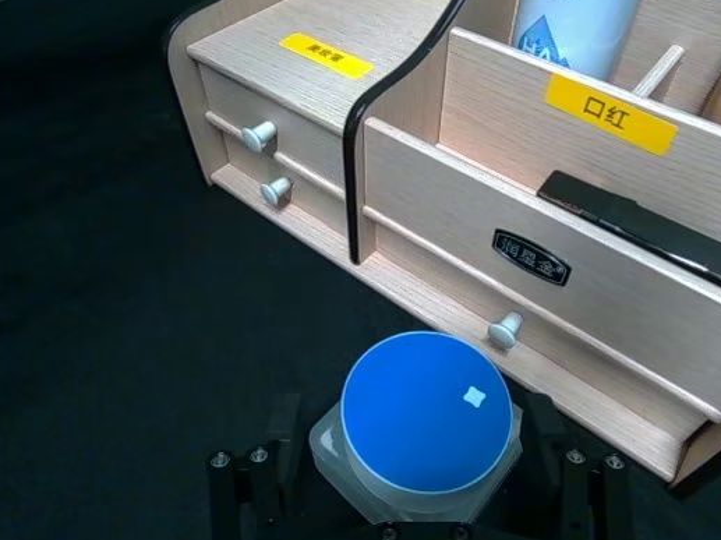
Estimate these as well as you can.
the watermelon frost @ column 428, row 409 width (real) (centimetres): 6
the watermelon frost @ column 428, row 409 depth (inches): 7
